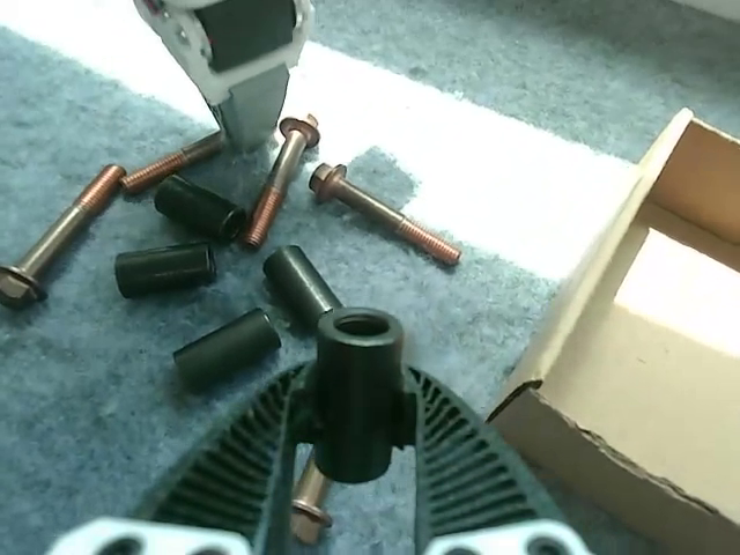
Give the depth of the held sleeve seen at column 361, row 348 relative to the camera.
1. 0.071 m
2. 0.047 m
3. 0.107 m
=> 3
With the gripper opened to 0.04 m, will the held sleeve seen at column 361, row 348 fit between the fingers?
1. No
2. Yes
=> 2
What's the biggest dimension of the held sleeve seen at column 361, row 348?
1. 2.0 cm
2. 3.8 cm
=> 2
